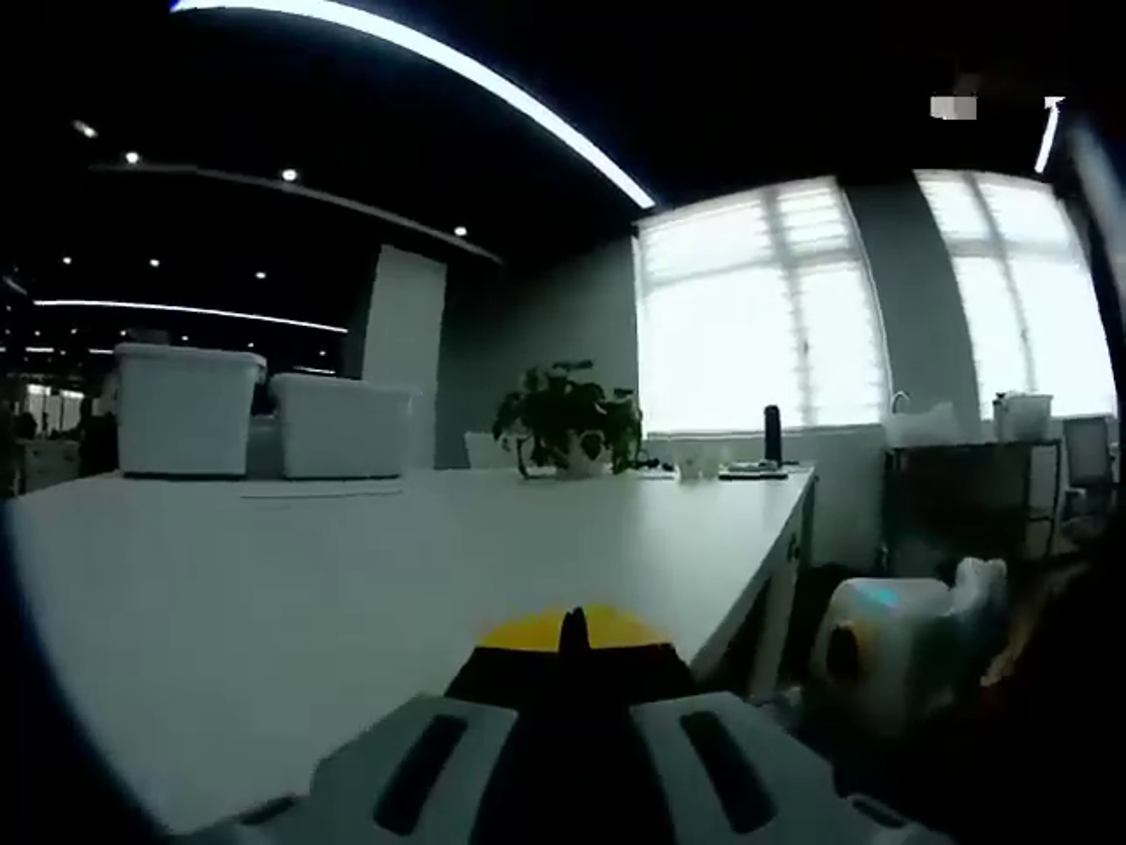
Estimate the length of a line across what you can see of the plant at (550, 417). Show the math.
Actual span ≈ 38.6 cm
Endpoints: (494, 419), (639, 416)
Span in the image = √((639 − 494)² + (419 − 416)²) = 145 px
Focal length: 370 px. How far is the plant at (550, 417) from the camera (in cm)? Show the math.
Distance = focal length × actual span / span in the image = 370 × 38.6 / 145 = 98.5 cm
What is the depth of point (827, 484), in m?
1.754
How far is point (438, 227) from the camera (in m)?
2.826
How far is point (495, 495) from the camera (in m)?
0.611
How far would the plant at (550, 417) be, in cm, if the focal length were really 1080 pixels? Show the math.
Distance = focal length × actual span / span in the image = 1080 × 38.6 / 145 = 287.5 cm
